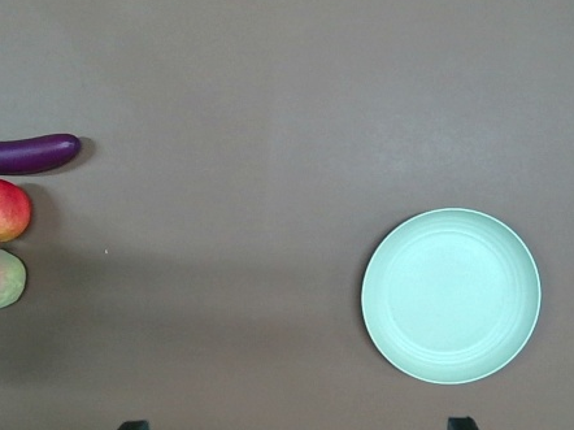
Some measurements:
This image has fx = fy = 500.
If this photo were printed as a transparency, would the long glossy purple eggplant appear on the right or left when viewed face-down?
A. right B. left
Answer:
A.
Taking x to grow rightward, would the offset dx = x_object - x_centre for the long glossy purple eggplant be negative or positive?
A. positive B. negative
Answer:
B.
